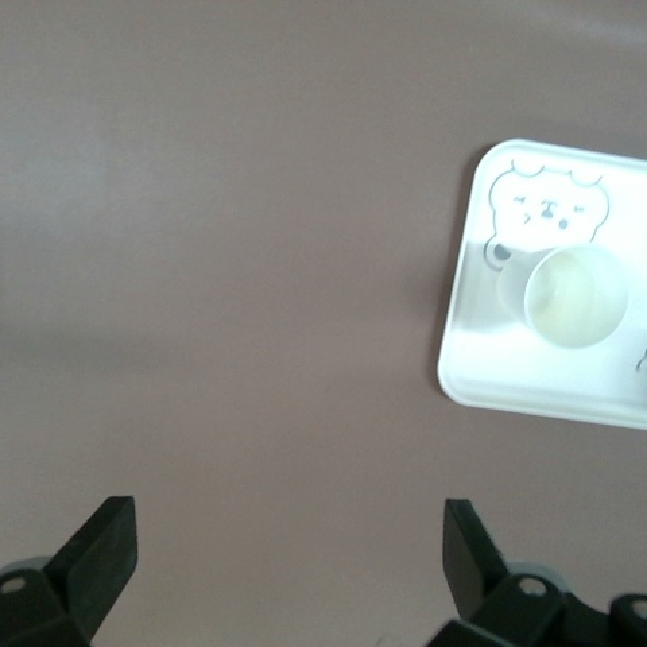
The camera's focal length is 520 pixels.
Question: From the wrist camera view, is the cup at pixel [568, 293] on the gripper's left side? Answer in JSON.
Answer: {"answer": false}

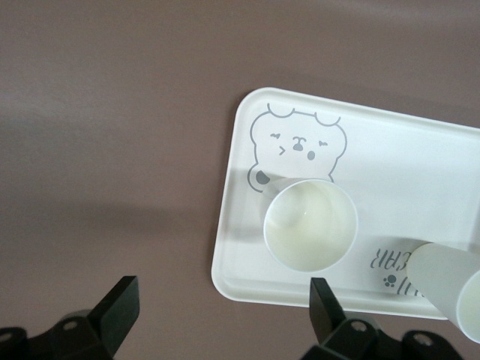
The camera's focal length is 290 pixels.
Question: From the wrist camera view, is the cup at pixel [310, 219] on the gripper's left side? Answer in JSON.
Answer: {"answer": false}

